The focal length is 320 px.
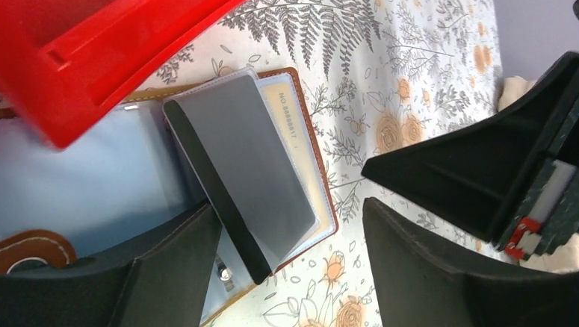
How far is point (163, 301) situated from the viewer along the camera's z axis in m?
0.086

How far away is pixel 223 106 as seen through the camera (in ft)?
0.462

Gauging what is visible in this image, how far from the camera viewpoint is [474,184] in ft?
0.548

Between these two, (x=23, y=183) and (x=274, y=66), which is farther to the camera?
(x=274, y=66)

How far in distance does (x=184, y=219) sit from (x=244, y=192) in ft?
0.113

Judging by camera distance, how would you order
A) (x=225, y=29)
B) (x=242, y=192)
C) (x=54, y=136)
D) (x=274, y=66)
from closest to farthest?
(x=54, y=136), (x=242, y=192), (x=225, y=29), (x=274, y=66)

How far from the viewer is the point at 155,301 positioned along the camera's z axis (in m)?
0.080

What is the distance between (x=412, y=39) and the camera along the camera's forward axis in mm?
306

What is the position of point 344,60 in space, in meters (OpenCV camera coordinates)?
(0.040, -0.074, 0.232)

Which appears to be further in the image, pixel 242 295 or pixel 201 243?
pixel 242 295

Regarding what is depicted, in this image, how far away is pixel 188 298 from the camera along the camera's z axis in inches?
4.14

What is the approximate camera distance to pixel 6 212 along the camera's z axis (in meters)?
0.105

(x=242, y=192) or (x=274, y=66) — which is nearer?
(x=242, y=192)

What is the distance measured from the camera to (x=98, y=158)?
12.3 cm

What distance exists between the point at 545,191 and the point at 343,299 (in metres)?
0.129

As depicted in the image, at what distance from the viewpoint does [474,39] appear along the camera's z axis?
0.431 meters

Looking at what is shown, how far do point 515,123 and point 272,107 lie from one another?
0.409 ft

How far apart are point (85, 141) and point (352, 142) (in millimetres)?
163

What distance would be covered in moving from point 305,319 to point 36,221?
0.141 metres

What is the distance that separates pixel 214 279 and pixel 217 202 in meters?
0.041

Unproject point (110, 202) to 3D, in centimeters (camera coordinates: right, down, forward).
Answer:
(-6.9, 1.5, 12.5)

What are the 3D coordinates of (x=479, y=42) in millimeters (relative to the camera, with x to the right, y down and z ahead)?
(268, -170, 443)

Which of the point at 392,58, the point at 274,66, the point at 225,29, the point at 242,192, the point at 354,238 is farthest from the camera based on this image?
the point at 392,58
